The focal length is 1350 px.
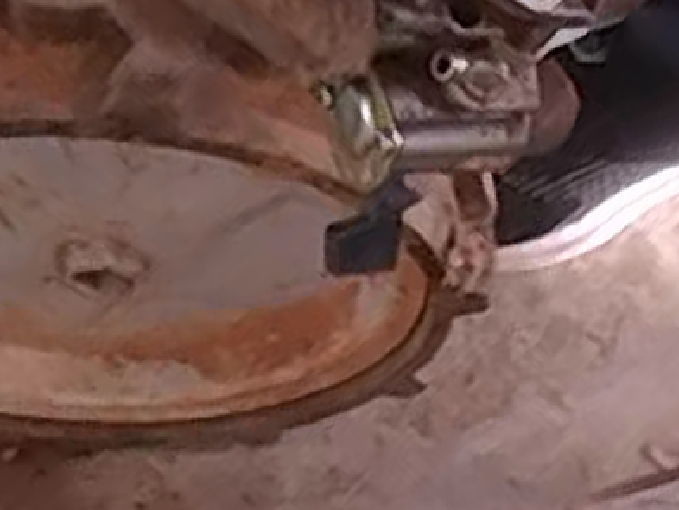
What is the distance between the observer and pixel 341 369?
0.625 m

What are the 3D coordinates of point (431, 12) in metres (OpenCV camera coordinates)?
(0.017, -0.044, 0.247)

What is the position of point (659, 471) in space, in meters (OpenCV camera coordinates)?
(0.159, 0.107, 0.654)

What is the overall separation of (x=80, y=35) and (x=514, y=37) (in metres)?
0.210

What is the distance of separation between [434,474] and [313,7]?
0.477m

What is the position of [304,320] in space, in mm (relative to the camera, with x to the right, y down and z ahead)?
(-15, 30, 621)

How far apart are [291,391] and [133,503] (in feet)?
0.347

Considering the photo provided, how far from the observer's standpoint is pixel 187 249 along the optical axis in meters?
0.565

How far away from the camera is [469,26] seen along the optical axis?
0.250 metres

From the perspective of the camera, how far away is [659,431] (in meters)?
0.662

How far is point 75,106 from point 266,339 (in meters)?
0.232

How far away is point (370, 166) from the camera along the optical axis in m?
0.261

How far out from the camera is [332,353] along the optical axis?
2.044ft

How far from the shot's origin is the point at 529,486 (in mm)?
658

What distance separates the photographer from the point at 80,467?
68.7cm

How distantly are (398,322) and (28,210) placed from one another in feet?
0.518

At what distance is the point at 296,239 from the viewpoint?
1.823 feet
